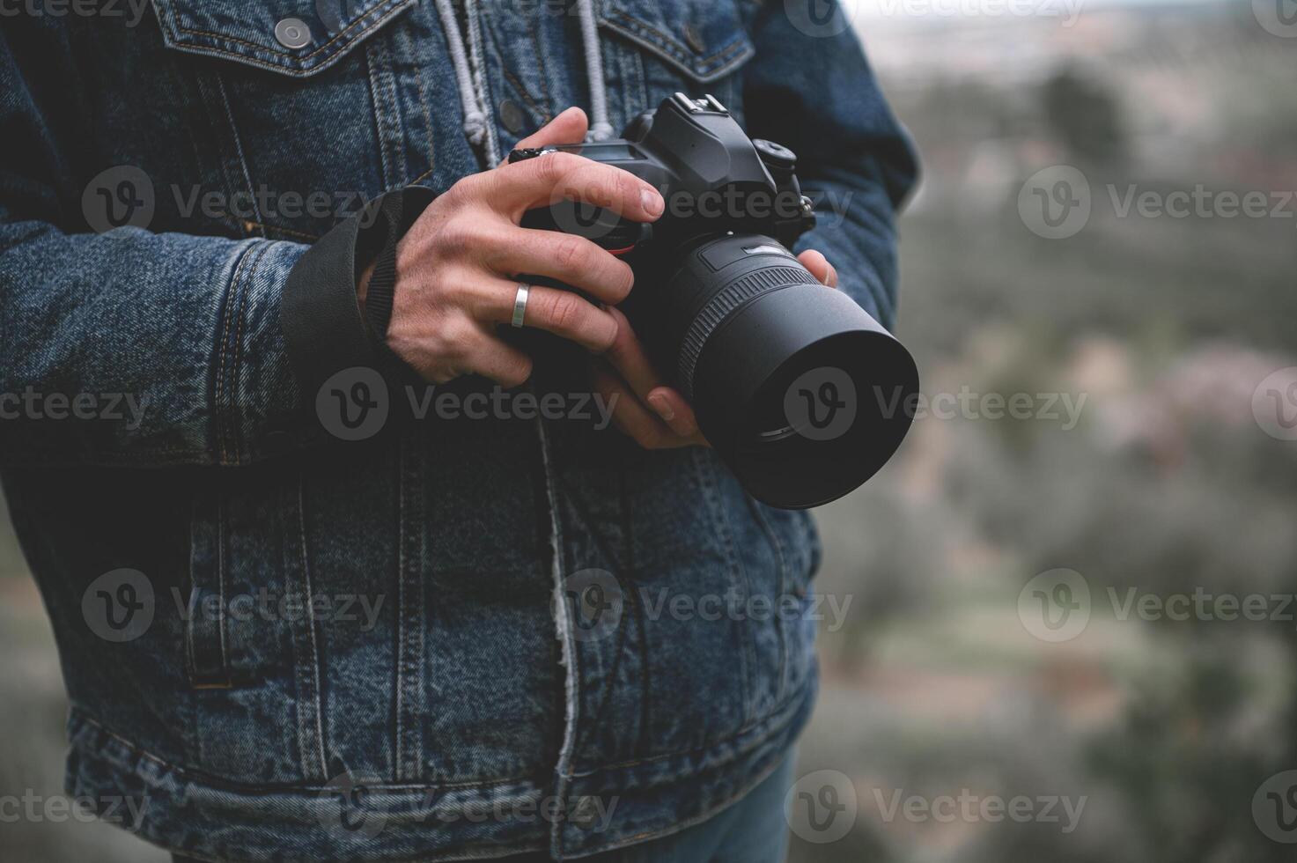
- ok so the jeans and the black dslr camera, which one is further away from the camera in this shot
- The jeans
- So how far away from us is the lens focus ring at [728, 308] in this picture? No need to be exact.
- 61 cm
